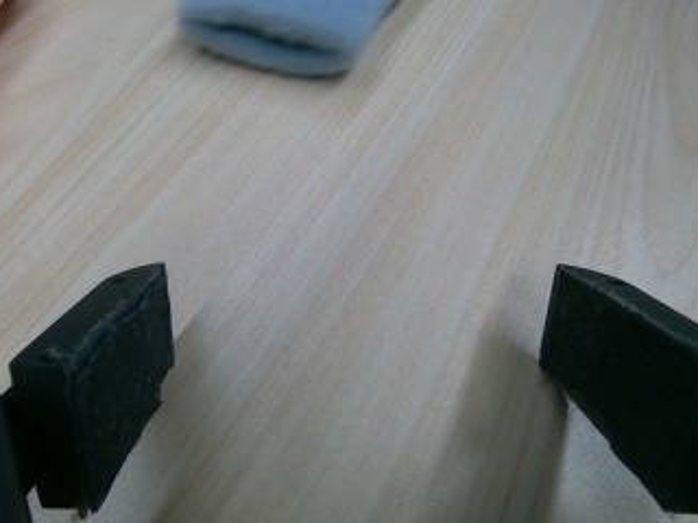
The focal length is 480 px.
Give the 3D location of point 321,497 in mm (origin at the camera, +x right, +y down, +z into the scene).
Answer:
(-5, 46, 91)

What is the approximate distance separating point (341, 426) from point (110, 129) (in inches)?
4.05

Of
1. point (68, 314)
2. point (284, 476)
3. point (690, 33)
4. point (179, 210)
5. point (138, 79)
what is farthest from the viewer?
point (690, 33)

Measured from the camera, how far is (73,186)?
0.394 feet

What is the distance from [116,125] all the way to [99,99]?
13 mm

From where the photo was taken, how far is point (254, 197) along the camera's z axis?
12.2 cm

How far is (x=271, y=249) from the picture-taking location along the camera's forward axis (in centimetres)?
11.5

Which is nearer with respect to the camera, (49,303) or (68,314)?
(68,314)

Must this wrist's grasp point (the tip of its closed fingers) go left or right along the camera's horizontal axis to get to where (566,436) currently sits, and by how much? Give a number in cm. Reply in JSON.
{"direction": "right", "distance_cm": 4.2}

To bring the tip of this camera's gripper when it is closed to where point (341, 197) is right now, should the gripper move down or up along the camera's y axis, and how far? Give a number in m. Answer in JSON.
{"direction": "up", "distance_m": 0.024}

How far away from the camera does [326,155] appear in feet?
0.426

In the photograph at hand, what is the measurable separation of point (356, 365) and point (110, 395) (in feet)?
0.171

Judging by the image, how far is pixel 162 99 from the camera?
0.448 feet

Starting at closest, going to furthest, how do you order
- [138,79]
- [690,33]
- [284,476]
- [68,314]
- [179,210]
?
1. [68,314]
2. [284,476]
3. [179,210]
4. [138,79]
5. [690,33]

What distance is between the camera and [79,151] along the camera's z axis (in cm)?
12.5

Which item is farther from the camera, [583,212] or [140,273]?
[583,212]

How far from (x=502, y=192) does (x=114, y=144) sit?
10.7 cm

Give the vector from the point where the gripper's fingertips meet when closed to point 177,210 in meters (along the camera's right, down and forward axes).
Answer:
(-0.046, -0.021, 0.005)

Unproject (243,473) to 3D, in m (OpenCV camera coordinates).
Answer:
(-0.021, 0.042, 0.091)

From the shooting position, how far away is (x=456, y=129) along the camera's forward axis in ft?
0.450

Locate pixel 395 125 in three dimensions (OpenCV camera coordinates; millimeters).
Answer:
(13, -39, 137)

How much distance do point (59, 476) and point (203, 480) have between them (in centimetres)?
3.6

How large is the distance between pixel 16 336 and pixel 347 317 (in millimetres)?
75

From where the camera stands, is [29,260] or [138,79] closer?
[29,260]

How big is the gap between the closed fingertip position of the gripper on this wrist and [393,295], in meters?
0.009

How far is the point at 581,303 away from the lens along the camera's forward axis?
0.081 m

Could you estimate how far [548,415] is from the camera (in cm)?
10.1
